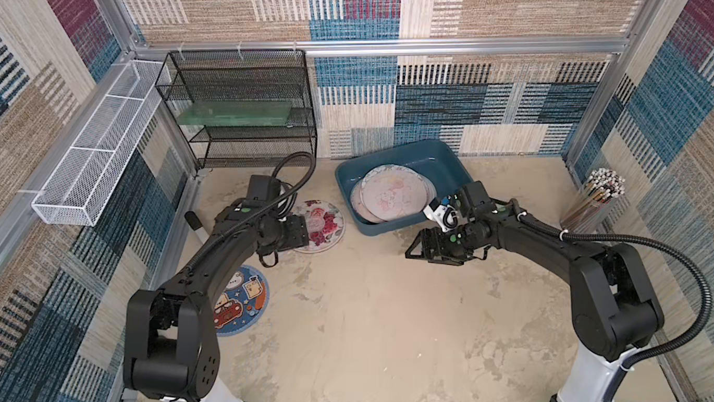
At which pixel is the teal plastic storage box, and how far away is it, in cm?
(450, 175), 117.2 cm
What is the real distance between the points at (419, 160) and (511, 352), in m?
0.591
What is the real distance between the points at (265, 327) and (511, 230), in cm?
58.6
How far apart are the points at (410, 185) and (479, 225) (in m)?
0.420
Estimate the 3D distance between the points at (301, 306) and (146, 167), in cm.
54.0
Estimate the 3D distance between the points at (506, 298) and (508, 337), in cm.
9.4
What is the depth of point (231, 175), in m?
1.211
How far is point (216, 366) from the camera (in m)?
0.504
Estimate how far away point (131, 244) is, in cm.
95.1
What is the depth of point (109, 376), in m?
0.867
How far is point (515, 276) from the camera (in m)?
0.984
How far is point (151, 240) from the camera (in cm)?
104.4
